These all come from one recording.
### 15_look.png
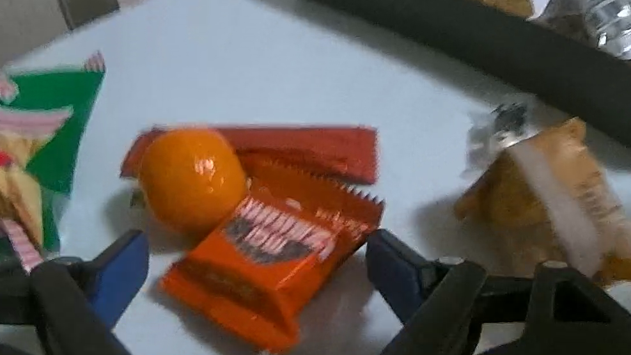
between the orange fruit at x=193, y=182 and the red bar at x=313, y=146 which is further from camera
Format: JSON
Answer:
{"result": "red bar"}
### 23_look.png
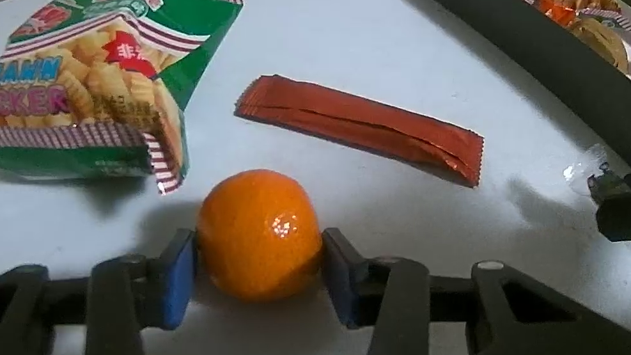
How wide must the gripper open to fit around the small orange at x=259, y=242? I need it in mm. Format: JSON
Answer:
{"result_mm": 35}
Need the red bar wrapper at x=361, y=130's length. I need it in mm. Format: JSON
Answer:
{"result_mm": 120}
